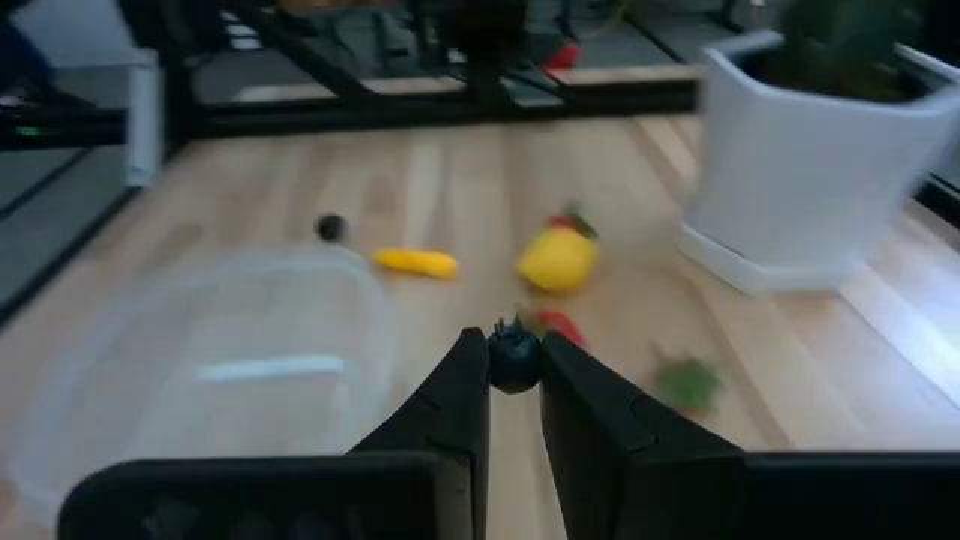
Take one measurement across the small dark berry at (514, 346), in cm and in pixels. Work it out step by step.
True size ≈ 1.7 cm
Opposite edges: (514, 320), (514, 393)
Size in the image = 393 - 320 = 73 px
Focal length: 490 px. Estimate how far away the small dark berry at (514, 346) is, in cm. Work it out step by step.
Distance from the camera = focal length * true size / size in the image = 490 * 1.7 / 73 = 11.4 cm
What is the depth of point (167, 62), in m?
0.536
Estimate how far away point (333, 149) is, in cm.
55.6
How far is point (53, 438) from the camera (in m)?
0.273
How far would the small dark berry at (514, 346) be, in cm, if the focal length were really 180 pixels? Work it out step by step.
Distance from the camera = focal length * true size / size in the image = 180 * 1.7 / 73 = 4.2 cm
